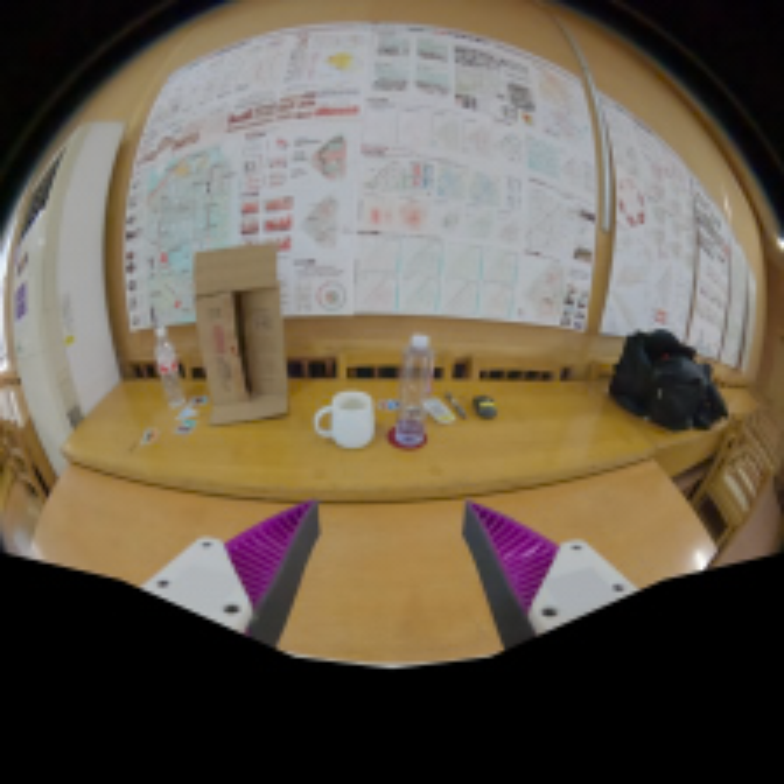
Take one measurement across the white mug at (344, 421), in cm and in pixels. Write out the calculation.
Real size ≈ 11.0 cm
Opposite edges: (344, 393), (344, 446)
Size in the image = 446 - 393 = 53 px
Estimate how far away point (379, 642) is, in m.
0.317
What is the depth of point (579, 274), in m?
0.861
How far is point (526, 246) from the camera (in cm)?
81.1
